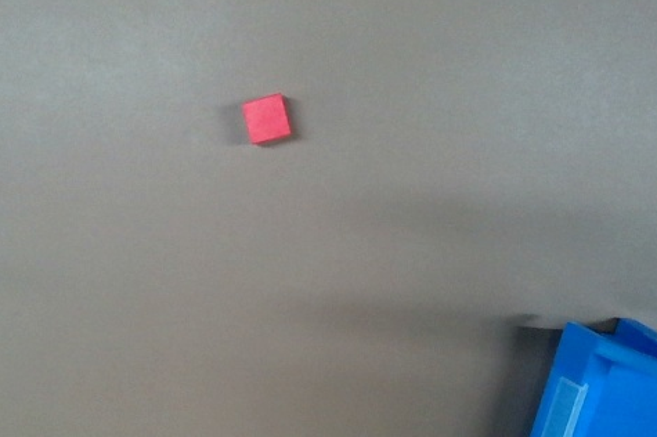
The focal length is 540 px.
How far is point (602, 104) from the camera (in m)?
0.418
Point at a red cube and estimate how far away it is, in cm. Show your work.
Position in the image: (267, 123)
Endpoints: (261, 98), (272, 140)
Size in pixels = sqrt((272 - 261)^2 + (140 - 98)^2) = 43 px
Actual size: about 3.3 cm
Distance from the camera = focal length * actual size / size in pixels = 540 * 3.3 / 43 = 41.4 cm
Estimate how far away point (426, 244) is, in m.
0.458
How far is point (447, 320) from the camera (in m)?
0.477
